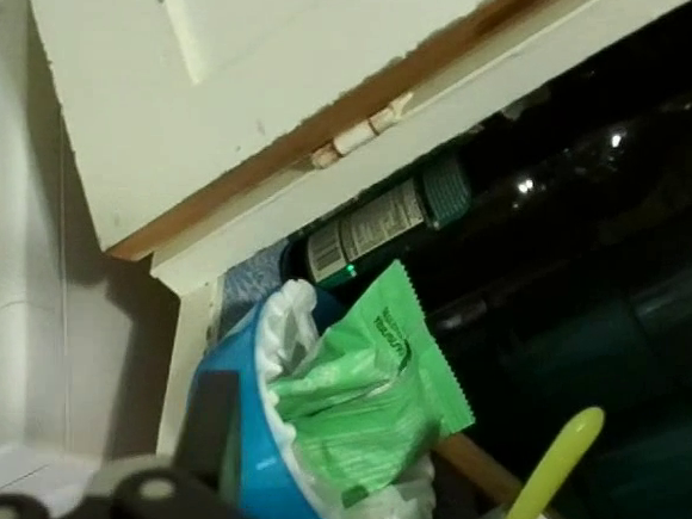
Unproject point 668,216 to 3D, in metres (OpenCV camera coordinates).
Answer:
(0.159, -0.021, 0.442)

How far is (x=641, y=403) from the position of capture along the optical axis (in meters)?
0.420

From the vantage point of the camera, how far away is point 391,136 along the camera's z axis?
0.357 meters

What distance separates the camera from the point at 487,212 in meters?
0.422

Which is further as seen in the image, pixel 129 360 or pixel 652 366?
pixel 129 360

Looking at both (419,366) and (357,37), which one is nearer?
(357,37)

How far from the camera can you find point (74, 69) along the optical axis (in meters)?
0.405

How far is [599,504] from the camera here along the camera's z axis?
43.9 centimetres

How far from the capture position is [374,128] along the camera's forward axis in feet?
1.159

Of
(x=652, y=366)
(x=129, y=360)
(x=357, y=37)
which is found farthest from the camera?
(x=129, y=360)

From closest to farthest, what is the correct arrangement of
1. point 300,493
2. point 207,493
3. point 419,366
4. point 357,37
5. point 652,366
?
1. point 207,493
2. point 300,493
3. point 357,37
4. point 419,366
5. point 652,366

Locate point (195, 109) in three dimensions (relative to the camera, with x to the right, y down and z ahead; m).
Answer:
(-0.063, -0.062, 0.367)

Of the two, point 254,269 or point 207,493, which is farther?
point 254,269

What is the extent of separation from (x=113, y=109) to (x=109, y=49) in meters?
0.029

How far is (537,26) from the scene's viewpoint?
326 mm

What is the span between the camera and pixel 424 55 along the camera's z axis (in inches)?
12.86

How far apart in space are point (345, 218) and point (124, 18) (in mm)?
144

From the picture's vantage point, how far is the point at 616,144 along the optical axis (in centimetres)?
39.2

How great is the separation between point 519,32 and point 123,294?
284mm

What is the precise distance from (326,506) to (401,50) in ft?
0.545

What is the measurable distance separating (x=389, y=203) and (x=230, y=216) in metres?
0.091

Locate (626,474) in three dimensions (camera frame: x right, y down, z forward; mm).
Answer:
(137, 105, 429)

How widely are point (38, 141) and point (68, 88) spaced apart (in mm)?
115
